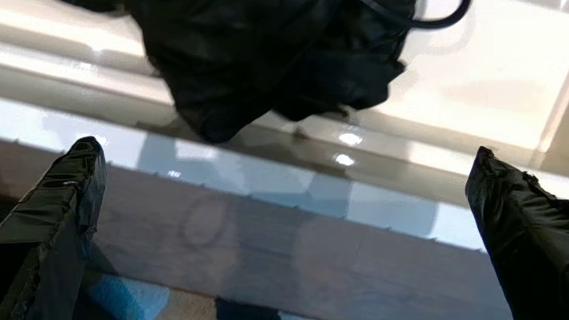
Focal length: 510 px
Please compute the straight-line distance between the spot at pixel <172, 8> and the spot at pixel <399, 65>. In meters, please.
0.115

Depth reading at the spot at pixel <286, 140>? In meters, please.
0.266

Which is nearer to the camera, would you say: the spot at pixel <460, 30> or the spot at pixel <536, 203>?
spot at pixel <536, 203>

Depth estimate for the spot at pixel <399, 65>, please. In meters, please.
0.265

